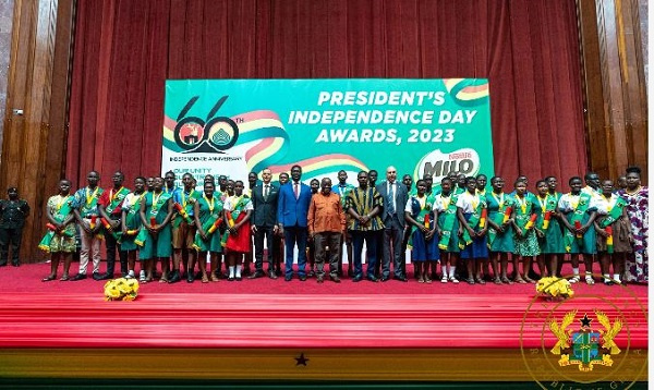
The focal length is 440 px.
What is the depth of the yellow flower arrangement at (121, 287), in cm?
370.1
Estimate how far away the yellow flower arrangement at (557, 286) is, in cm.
341.6
